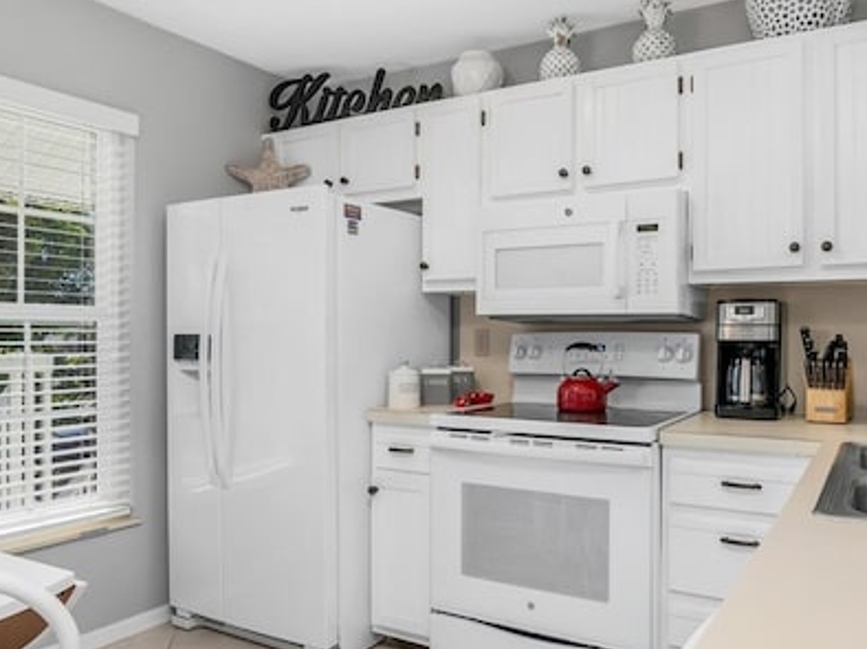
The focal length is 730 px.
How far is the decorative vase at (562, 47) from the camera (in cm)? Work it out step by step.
Endpoints: (559, 16), (559, 77)
True size ≈ 23.7 cm
Size in pixels = 77 − 16 = 61 px
Distance = focal length × true size ÷ size in pixels = 730 × 23.7 ÷ 61 = 283.6 cm
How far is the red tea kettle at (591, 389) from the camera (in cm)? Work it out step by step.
Endpoints: (557, 386), (619, 385)
True size ≈ 22.1 cm
Size in pixels = √((619 − 557)² + (386 − 385)²) = 62 px
Distance = focal length × true size ÷ size in pixels = 730 × 22.1 ÷ 62 = 260.2 cm
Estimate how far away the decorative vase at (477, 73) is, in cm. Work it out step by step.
Endpoints: (449, 73), (503, 73)
True size ≈ 22.2 cm
Size in pixels = 503 − 449 = 54 px
Distance = focal length × true size ÷ size in pixels = 730 × 22.2 ÷ 54 = 300.1 cm
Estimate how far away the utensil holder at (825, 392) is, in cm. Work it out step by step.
Endpoints: (822, 359), (822, 423)
True size ≈ 20.6 cm
Size in pixels = 423 − 359 = 64 px
Distance = focal length × true size ÷ size in pixels = 730 × 20.6 ÷ 64 = 235.0 cm
